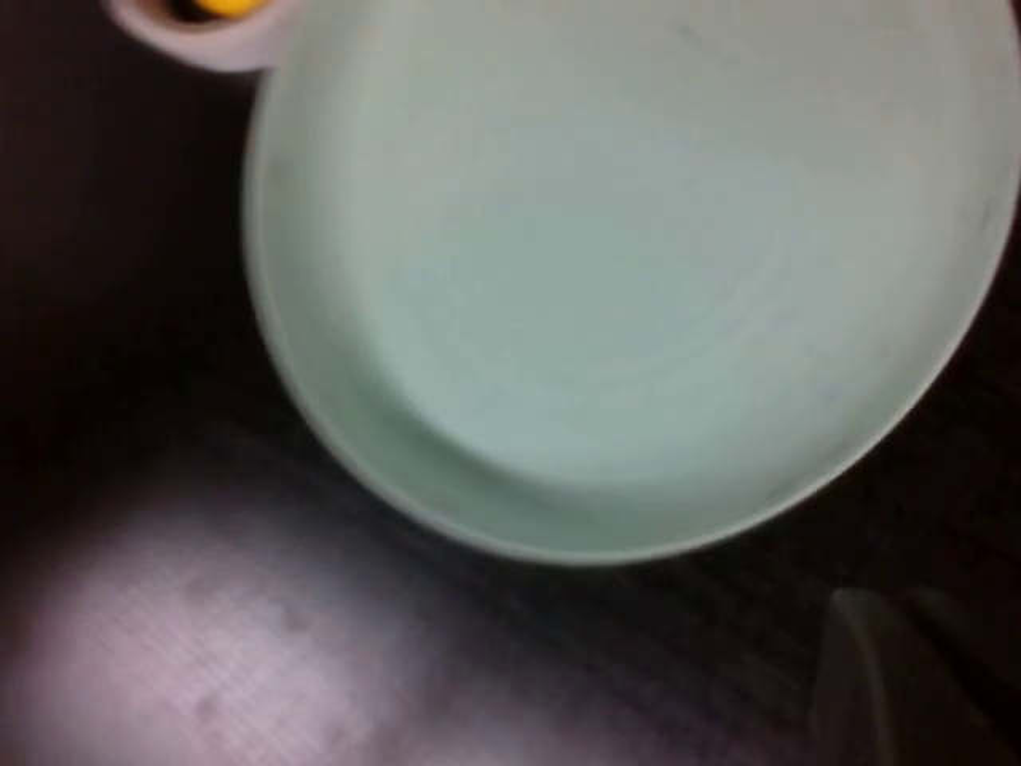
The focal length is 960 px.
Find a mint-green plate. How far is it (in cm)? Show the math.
Position in the image: (608, 270)
Edges: (251, 281), (989, 281)
Size in the image = 989 - 251 = 738 px
Physical size ≈ 20.6 cm
Distance from the camera = focal length · physical size / size in the image = 960 · 20.6 / 738 = 26.8 cm
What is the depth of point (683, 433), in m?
0.252
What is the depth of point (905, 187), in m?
0.240
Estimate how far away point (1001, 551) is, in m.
0.226
